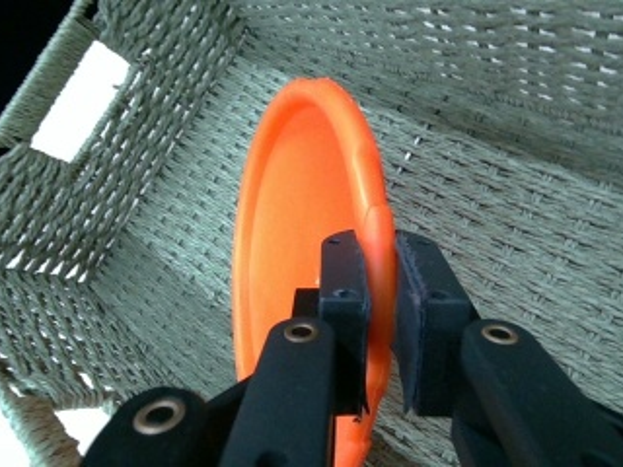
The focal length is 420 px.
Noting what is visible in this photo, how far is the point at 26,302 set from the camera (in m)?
0.268

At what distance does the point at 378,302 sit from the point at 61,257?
0.994 ft

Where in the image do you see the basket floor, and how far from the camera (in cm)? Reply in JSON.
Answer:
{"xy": [542, 224], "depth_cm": 20.8}

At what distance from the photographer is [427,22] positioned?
0.689 ft

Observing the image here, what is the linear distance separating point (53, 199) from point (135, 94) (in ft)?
0.300

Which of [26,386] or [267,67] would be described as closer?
[26,386]

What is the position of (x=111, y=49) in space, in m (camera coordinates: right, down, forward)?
(-0.129, -0.119, 0.279)

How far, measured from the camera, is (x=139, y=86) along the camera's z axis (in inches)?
11.92

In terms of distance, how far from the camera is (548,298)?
19.8cm

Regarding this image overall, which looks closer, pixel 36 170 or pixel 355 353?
pixel 355 353

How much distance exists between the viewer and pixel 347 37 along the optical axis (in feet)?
0.890

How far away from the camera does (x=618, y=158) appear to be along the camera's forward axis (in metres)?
0.199

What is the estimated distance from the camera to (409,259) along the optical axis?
0.089 metres

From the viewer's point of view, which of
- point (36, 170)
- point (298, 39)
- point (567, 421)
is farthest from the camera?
point (298, 39)

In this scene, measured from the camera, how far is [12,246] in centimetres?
29.0

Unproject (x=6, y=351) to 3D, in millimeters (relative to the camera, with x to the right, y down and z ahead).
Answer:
(-148, 57, 211)

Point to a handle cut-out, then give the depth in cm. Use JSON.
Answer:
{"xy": [80, 104], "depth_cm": 30.7}

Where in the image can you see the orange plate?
[300,205]

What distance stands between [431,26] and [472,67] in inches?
1.26

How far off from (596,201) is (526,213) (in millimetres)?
32
